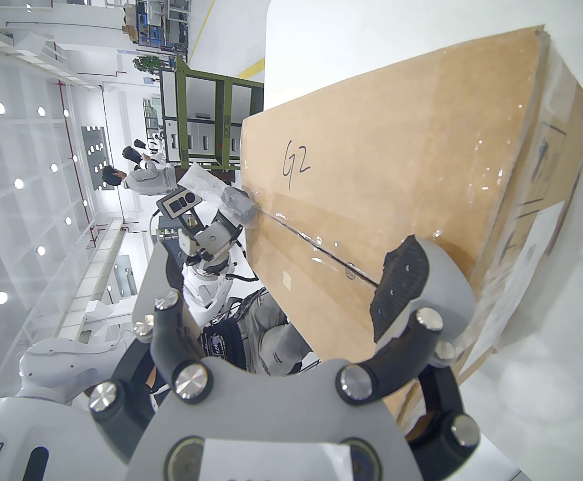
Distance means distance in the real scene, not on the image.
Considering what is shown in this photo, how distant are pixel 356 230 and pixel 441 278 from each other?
69 mm

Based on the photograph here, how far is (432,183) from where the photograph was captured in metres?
0.093

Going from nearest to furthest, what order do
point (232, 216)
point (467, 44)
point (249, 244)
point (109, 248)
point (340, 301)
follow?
point (467, 44) < point (340, 301) < point (232, 216) < point (249, 244) < point (109, 248)

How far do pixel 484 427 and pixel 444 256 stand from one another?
1.022 ft

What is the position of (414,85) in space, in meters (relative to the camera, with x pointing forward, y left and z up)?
(0.095, -0.058, 0.067)

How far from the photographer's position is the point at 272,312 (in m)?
1.074

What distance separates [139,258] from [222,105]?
5657mm

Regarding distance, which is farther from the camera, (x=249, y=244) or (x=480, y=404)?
(x=249, y=244)

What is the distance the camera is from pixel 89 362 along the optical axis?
42.9 cm

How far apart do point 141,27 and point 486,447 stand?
6.790 metres

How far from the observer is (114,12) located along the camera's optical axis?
400.2 centimetres

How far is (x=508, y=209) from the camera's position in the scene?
7.4cm

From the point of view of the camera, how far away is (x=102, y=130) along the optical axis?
537.9 centimetres

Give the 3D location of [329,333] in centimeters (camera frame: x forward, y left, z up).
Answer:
(19.2, -3.7, -9.2)

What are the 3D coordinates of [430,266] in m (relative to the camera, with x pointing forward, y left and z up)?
(0.075, -0.051, -0.013)

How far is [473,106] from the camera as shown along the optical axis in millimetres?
76

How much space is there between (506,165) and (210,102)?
6.414ft

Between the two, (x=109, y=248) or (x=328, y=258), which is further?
(x=109, y=248)

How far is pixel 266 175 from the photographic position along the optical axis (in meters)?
0.270

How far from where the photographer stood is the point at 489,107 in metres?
0.071

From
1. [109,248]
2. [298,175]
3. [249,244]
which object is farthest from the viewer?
[109,248]

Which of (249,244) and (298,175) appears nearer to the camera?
(298,175)

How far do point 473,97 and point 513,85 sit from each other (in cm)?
1.3
